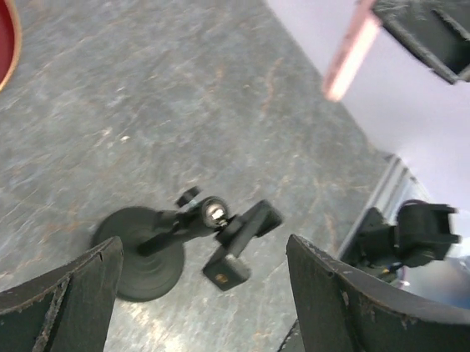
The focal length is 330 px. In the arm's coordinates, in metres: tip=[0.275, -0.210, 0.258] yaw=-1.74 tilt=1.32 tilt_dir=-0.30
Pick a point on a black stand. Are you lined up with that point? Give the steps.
Black stand: at (154, 266)
Spot straight below the gripper: (100, 300)
Gap right in the picture ~ 0.052 m
Gap up in the picture ~ 0.039 m
Picture right, in the arm's axes = (cos(yaw), sin(yaw)) = (cos(-1.74), sin(-1.74)) = (-0.168, -0.986)
Picture up, in the arm's axes = (-sin(yaw), cos(yaw)) = (0.986, -0.168)
Move = gap right * picture right + gap up * picture up = 0.052 * (-0.168, -0.986) + 0.039 * (0.986, -0.168) = (0.030, -0.058) m
Target = tip + move = (0.275, -0.210) + (0.030, -0.058) = (0.305, -0.268) m
Distance to move = sqrt(0.030**2 + (-0.058)**2) = 0.065 m
Lined up (within 0.02 m)? 0.065 >= 0.02, so no
